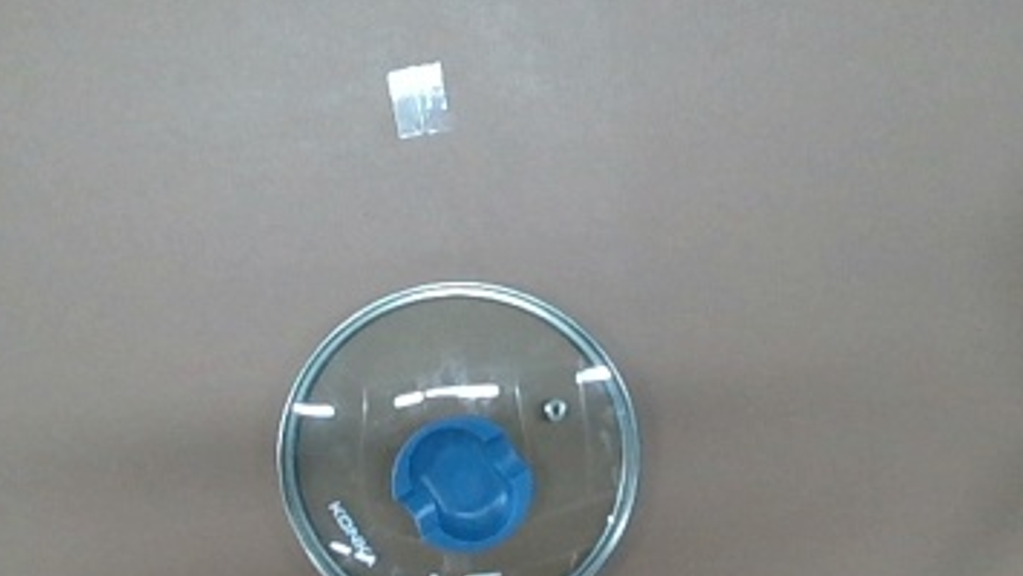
Side to side, the width of the blue knob @ (462, 482) is about 5.3 centimetres.
In camera coordinates, the blue knob @ (462, 482) has a depth of 48.7 centimetres.
